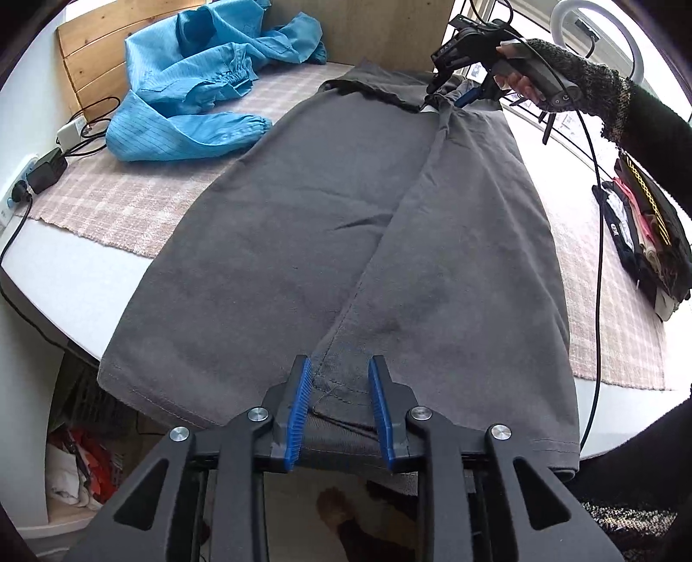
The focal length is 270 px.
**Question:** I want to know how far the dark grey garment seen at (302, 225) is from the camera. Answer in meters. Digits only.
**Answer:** 0.175

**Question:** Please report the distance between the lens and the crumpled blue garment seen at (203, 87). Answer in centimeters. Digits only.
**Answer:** 21.8

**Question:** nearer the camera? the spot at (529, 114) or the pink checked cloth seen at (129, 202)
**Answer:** pink checked cloth seen at (129, 202)

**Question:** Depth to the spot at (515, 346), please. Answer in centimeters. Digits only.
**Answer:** 14.6

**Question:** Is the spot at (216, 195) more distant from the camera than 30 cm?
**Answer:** no

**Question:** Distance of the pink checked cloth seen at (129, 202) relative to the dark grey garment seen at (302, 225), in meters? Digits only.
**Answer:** 0.170

